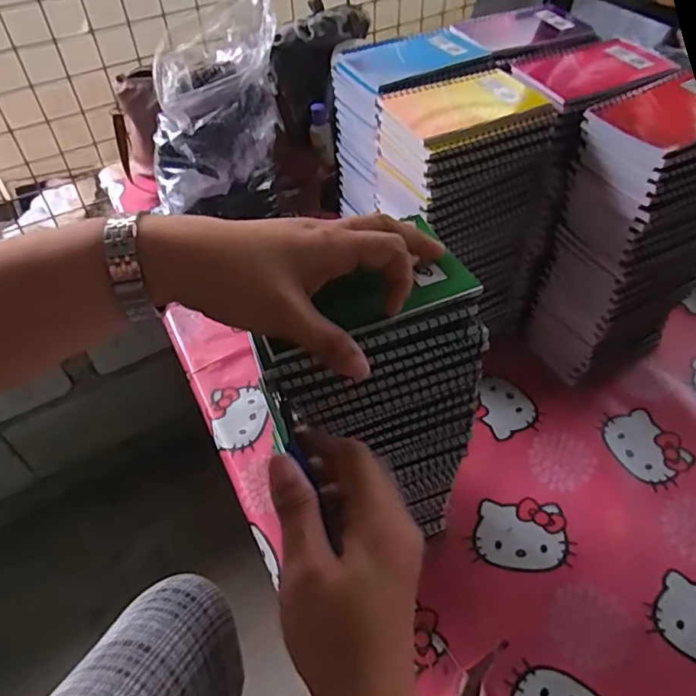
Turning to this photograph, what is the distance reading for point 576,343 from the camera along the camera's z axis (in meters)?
0.610

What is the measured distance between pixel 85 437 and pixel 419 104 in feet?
3.455

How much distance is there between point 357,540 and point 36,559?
125.4cm

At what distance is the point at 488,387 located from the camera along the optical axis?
63.3 centimetres

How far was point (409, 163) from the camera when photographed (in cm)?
48.1

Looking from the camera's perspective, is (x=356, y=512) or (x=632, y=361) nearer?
(x=356, y=512)

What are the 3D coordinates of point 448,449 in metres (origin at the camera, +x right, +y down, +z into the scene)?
(0.075, 0.076, 0.424)

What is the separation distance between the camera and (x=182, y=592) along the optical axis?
631 mm

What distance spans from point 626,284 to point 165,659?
0.568m

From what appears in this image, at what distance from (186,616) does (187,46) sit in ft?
2.148

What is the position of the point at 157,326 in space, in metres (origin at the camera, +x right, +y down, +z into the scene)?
(-0.386, -0.044, 1.141)

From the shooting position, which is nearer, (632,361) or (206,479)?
(632,361)

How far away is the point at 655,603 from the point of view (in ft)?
1.589

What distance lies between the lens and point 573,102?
0.495 m

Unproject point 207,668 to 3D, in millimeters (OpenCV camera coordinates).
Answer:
(-143, 325, 579)

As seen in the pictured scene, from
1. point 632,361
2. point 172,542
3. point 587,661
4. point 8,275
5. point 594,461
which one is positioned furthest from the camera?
point 172,542

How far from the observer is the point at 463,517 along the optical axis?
54.1 centimetres

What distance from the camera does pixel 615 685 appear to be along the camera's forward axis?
44.6 cm

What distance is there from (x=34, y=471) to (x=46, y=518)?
0.410 ft

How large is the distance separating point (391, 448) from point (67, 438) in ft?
3.403

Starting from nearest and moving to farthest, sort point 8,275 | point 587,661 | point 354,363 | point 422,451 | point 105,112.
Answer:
point 8,275, point 354,363, point 422,451, point 587,661, point 105,112

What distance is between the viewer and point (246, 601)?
1.247m

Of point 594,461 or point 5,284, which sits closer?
point 5,284
